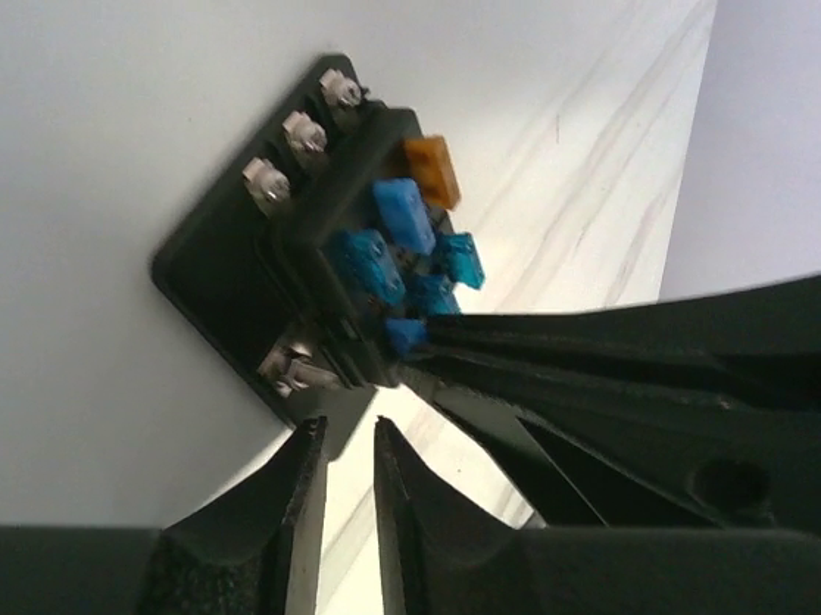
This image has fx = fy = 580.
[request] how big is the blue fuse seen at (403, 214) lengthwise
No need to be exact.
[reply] About 2 cm.
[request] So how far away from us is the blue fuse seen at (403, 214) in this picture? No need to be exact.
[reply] About 13 cm.
